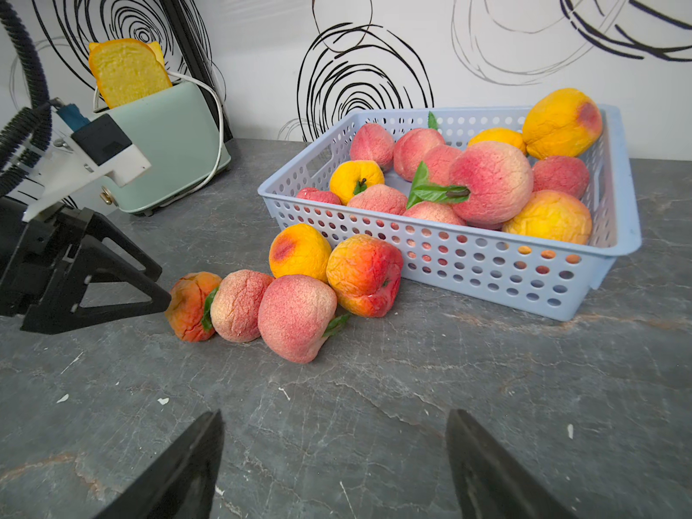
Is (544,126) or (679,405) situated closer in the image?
(679,405)

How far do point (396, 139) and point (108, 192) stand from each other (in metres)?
0.51

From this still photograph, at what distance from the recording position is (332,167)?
1.495 feet

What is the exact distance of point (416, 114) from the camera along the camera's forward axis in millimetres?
440

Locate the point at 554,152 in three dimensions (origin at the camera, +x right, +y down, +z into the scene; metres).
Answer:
(0.228, -0.109, 0.327)

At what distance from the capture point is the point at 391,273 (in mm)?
264

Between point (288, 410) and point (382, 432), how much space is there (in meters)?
0.08

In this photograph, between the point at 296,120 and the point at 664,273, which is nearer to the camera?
the point at 664,273

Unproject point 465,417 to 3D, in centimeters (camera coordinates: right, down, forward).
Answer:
(3.6, 4.5, 9.0)

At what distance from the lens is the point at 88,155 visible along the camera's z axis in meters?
0.21

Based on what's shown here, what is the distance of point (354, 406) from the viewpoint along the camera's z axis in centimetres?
23.2

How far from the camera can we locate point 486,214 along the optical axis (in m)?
0.25

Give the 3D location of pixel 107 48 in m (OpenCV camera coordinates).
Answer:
(-0.371, -0.305, 0.432)

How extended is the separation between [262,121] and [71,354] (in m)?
0.62

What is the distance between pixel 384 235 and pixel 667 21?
0.42 m

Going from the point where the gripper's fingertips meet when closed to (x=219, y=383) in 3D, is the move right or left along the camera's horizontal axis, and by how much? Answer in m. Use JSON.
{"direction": "left", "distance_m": 0.114}

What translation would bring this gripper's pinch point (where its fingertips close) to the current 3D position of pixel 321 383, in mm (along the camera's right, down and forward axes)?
(-18, 49, 154)

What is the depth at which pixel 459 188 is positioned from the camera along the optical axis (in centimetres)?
25.9

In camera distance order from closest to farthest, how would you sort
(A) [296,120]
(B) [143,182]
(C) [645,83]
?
(C) [645,83] → (B) [143,182] → (A) [296,120]

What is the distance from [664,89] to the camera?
386 millimetres

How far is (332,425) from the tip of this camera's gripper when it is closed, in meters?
0.15

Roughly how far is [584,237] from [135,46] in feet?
2.15

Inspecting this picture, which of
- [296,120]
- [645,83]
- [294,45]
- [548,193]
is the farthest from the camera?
[296,120]

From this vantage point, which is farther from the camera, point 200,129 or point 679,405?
point 200,129

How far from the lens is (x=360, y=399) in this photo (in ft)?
0.77

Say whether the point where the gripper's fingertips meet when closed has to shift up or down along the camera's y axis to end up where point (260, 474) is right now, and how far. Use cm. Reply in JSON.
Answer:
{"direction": "down", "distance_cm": 9.5}

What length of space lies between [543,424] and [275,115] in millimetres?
751
